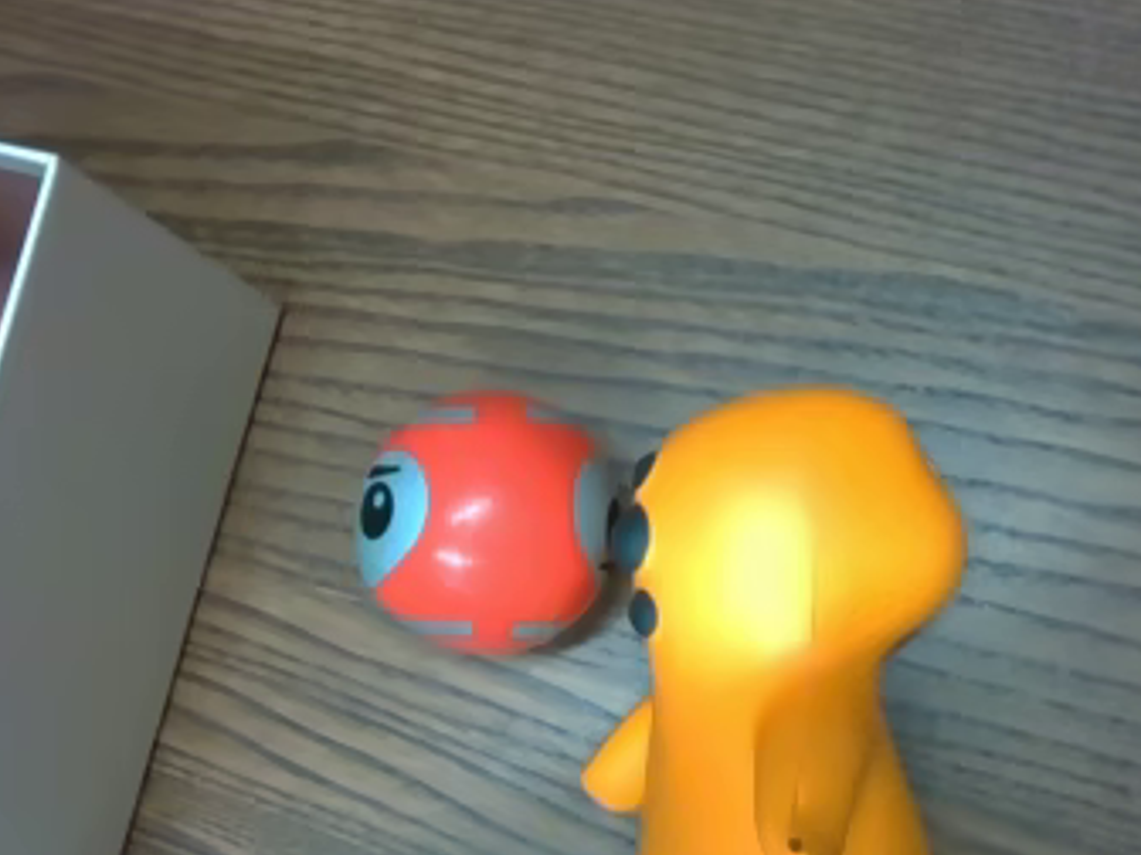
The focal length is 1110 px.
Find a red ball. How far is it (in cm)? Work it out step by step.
Location: (487, 490)
Opposite edges: (467, 651), (496, 395)
Apparent size = sqrt((496 - 467)**2 + (651 - 395)**2) = 258 px
Physical size ~ 5.5 cm
Distance = focal length * physical size / apparent size = 1110 * 5.5 / 258 = 23.7 cm
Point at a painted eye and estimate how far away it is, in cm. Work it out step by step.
Location: (399, 493)
Opposite edges: (385, 573), (399, 452)
Apparent size = sqrt((399 - 385)**2 + (573 - 452)**2) = 122 px
Physical size ~ 2.6 cm
Distance = focal length * physical size / apparent size = 1110 * 2.6 / 122 = 23.7 cm
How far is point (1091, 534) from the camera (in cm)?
25.7
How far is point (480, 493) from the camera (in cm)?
22.5
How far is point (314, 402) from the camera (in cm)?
29.5
